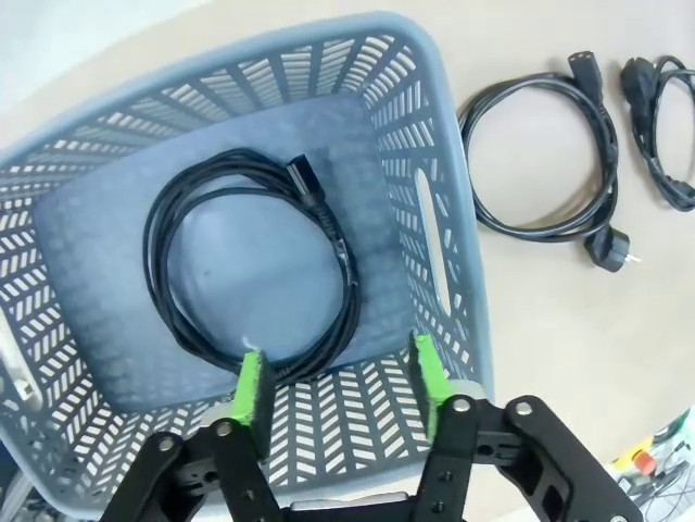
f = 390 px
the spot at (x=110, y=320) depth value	28.1 centimeters
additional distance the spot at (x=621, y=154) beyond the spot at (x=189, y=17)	6.2 centimeters
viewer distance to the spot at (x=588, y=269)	31.9 centimeters
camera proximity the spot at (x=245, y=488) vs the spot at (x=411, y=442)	the spot at (x=245, y=488)
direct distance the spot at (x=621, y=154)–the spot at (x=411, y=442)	30.7 centimeters
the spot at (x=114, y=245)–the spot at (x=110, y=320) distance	6.4 centimeters
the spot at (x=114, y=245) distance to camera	26.6 centimeters
